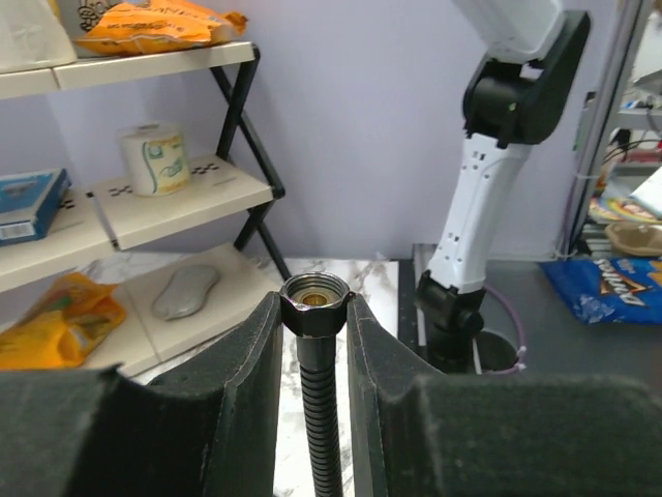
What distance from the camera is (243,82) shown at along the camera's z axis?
0.595 meters

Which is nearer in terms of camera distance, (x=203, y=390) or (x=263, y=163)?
(x=203, y=390)

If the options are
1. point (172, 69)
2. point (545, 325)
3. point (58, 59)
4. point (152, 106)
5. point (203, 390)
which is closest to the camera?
point (203, 390)

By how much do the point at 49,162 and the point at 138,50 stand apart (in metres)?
0.495

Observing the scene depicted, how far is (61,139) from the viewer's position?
852mm

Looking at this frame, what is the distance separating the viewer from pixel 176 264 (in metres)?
0.837

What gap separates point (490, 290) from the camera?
745 mm

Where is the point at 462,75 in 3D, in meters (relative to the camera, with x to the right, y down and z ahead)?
(0.223, -0.309, 0.697)

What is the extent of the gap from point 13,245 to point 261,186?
0.338 meters

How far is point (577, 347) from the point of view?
621 millimetres

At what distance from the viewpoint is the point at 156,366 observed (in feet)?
2.090

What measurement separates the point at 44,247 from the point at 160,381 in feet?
1.817

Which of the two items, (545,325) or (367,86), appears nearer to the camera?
(545,325)

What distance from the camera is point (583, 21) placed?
379mm

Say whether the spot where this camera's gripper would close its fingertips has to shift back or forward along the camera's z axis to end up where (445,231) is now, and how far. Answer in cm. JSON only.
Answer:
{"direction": "forward", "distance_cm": 37.1}

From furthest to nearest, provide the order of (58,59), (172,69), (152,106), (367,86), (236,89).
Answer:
1. (152,106)
2. (367,86)
3. (236,89)
4. (172,69)
5. (58,59)

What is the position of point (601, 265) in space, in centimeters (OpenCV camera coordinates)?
(49.2, 2.2, 73.7)

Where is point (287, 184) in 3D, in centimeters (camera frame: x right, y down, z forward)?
(-9.9, -14.5, 85.9)

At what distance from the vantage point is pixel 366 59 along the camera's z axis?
2.314ft

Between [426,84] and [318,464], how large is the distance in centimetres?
68.9

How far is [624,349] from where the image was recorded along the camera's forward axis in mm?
611

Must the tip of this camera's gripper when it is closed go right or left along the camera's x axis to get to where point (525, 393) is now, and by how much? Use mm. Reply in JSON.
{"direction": "right", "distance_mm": 22}

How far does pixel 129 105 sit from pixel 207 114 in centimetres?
16.0

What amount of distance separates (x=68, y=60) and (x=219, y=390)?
0.517 meters

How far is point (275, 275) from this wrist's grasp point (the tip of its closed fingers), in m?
0.665

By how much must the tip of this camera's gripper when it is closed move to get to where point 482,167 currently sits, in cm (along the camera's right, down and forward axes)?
(17.6, -11.7, 31.0)

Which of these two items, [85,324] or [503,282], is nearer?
[85,324]
